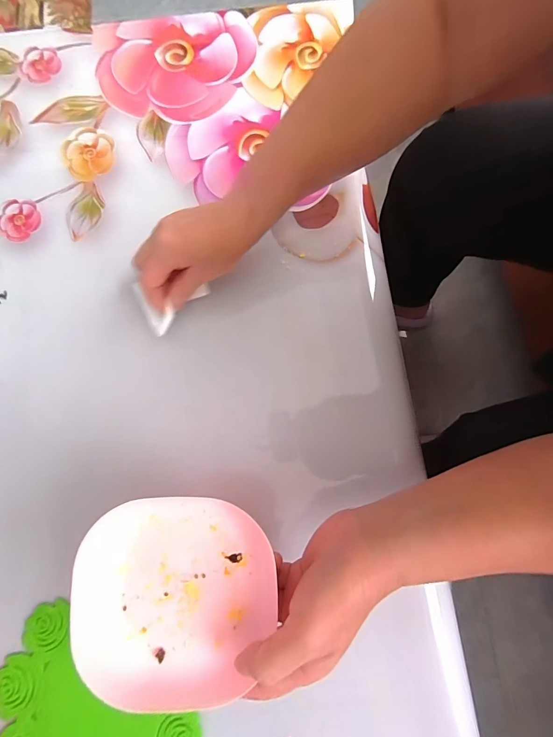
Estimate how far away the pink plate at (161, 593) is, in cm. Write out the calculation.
Endpoints: (173, 497), (173, 713)
Actual size ≈ 14.6 cm
Size in pixels = 713 − 497 = 216 px
Focal length ≈ 340 px
Distance = focal length × actual size ÷ size in pixels = 340 × 14.6 ÷ 216 = 23.0 cm
